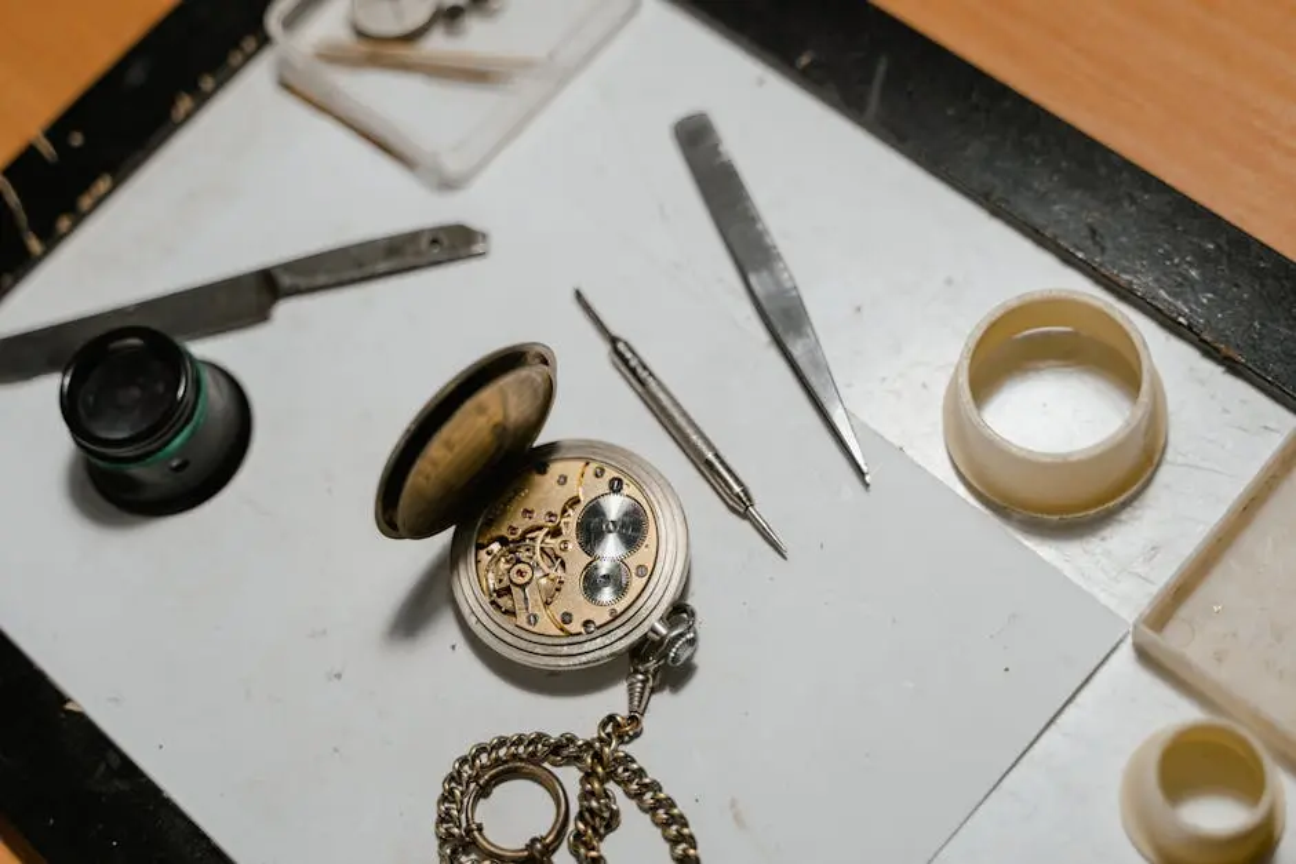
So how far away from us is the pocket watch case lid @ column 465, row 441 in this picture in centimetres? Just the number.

42.5

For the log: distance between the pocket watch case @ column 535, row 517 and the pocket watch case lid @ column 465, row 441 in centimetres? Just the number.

3.0

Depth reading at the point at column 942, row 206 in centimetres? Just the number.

48.0

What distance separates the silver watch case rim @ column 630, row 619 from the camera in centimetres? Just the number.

43.7

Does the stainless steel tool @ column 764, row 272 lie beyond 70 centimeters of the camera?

Nope

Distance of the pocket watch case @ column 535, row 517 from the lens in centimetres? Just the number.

44.8

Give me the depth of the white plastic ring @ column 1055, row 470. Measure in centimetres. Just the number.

43.5

